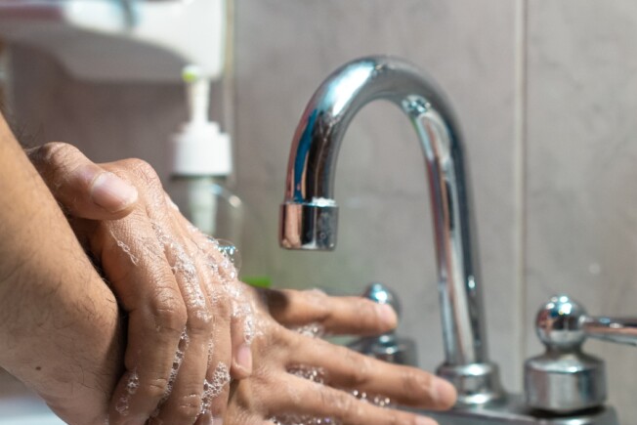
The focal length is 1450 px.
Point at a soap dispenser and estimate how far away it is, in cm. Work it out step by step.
Pixel: (204, 167)
Endpoints: (187, 67), (216, 237)
Size in the image = √((216 - 187)² + (237 - 67)²) = 172 px
Real size ≈ 8.8 cm
Depth = focal length · real size / size in the image = 1450 · 8.8 / 172 = 74.2 cm
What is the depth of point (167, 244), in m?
0.54
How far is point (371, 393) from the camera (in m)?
0.61
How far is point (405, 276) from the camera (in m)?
0.72
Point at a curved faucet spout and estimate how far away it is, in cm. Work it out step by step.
Pixel: (445, 200)
Endpoints: (333, 74), (497, 397)
Size in the image = √((497 - 333)² + (397 - 74)²) = 362 px
Real size ≈ 15.2 cm
Depth = focal length · real size / size in the image = 1450 · 15.2 / 362 = 60.9 cm
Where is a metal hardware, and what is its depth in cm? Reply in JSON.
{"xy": [483, 406], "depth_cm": 62.2}
